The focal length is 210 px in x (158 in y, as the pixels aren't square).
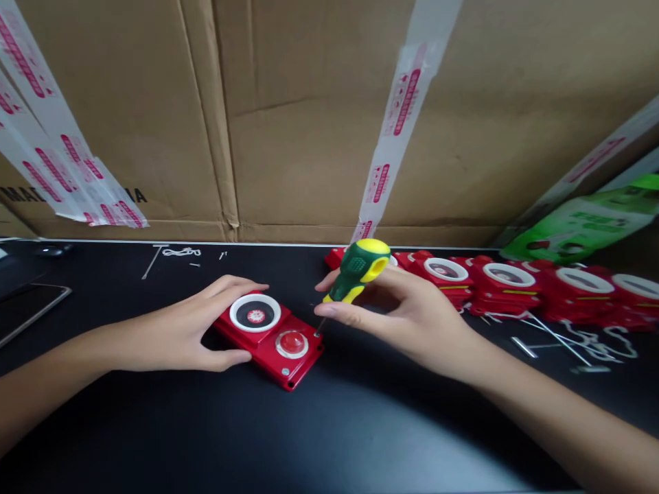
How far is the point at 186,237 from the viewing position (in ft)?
1.233

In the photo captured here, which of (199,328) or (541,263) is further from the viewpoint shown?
(541,263)

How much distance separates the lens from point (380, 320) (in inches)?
6.93

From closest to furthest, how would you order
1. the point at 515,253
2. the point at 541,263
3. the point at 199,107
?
the point at 199,107 → the point at 541,263 → the point at 515,253

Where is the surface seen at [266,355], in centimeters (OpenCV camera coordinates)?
(-6.2, 14.2, 20.3)

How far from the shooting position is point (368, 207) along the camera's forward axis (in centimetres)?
42.0

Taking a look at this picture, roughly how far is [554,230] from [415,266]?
10.98 inches

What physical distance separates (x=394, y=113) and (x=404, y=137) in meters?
0.044

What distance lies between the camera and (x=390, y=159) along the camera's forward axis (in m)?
0.360

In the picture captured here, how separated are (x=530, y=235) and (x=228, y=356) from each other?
0.567 meters

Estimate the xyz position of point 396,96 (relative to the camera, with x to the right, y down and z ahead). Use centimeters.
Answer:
(7.8, -24.6, 29.2)

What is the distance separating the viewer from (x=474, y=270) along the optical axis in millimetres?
380

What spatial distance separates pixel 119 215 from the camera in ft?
1.010

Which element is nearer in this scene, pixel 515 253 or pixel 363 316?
pixel 363 316

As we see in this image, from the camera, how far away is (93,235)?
0.319m

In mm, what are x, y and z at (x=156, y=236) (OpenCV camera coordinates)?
(-339, -29, 357)

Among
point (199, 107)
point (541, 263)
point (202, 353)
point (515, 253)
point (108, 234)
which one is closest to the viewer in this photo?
point (202, 353)

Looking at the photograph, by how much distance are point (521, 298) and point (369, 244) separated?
0.320m

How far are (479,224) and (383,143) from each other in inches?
12.24

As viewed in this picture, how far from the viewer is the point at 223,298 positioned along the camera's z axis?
8.26 inches

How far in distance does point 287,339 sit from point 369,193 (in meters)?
0.326

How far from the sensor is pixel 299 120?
0.935 ft

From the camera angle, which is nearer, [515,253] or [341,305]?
[341,305]
